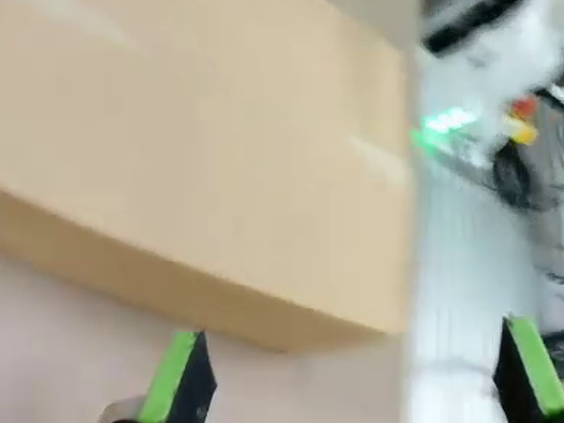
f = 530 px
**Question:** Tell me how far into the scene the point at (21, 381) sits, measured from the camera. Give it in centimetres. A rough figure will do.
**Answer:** Roughly 28 centimetres.

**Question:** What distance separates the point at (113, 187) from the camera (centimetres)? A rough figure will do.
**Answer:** Somewhere near 25 centimetres.

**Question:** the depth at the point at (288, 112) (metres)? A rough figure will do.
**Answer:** Depth: 0.33 metres.

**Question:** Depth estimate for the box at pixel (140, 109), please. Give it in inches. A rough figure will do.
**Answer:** Estimated at 10 inches.

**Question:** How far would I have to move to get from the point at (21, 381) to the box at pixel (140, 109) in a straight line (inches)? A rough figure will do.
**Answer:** It comes to 7 inches.

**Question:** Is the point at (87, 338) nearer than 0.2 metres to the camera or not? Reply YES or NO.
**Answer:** NO

